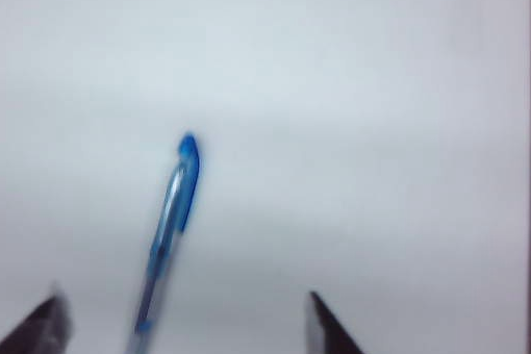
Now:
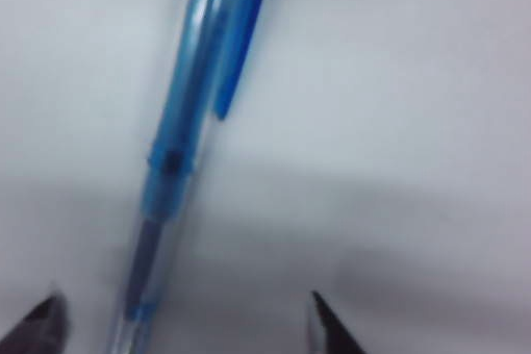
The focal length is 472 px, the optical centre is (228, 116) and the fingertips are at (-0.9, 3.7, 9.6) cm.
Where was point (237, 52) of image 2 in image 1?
[189, 203]
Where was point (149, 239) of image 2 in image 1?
[150, 287]
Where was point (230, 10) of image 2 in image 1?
[183, 190]
